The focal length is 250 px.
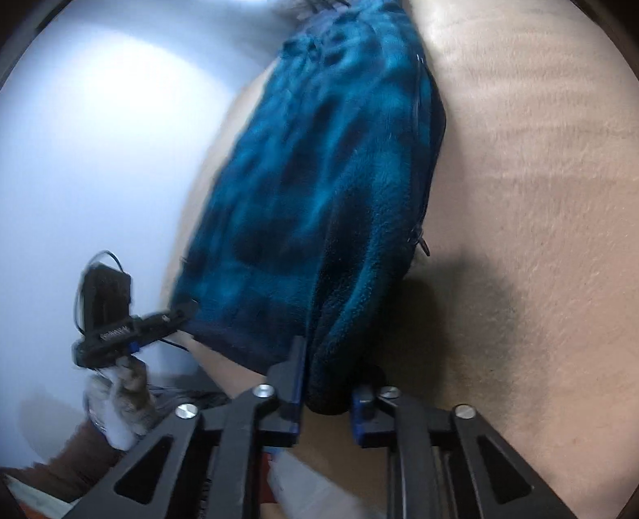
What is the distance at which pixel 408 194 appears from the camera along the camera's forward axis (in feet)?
0.295

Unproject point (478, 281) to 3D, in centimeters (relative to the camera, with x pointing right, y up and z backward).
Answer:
(8.3, -1.0, -11.1)

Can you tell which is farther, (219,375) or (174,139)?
(174,139)

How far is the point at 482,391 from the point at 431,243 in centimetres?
8.8

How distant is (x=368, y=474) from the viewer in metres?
0.108

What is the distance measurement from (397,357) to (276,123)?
26.0cm

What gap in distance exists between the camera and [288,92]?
265mm

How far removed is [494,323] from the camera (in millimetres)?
98

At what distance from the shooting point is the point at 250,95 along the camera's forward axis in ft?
1.792

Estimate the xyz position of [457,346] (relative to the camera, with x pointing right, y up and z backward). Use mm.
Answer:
(71, -44, -108)

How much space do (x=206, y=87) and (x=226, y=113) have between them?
122mm

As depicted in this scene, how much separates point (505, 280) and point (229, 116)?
0.752 meters

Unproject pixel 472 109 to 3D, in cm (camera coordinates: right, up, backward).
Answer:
(10.9, 11.0, -13.2)

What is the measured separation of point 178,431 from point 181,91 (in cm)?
83.8

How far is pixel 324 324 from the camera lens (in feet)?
0.316

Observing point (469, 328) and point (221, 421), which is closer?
point (221, 421)

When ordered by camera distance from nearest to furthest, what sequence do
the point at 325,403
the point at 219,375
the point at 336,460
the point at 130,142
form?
the point at 325,403
the point at 336,460
the point at 219,375
the point at 130,142

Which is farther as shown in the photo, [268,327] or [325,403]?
[268,327]

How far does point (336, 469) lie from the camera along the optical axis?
124 mm

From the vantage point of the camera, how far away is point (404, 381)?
12.0 cm

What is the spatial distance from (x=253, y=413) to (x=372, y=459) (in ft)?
0.333

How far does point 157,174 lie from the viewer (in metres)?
0.540

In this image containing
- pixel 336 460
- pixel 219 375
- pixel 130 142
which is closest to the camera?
pixel 336 460
